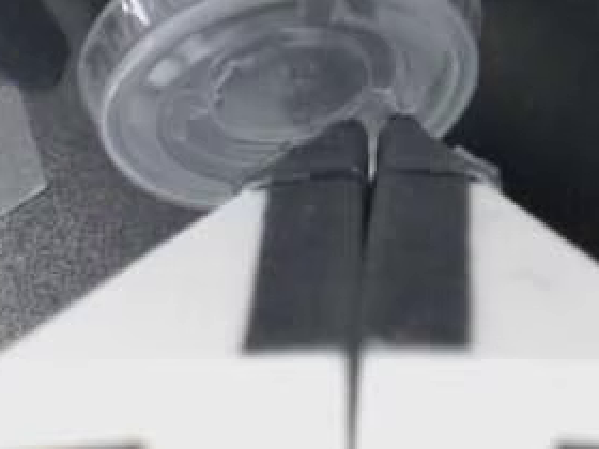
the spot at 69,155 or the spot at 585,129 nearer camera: the spot at 585,129
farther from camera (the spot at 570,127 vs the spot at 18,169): the spot at 18,169
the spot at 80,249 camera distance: 18.9 cm
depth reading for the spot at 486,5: 17.0 cm
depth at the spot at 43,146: 19.3 cm
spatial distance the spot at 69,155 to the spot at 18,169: 0.9 cm
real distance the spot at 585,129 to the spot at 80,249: 7.1 cm
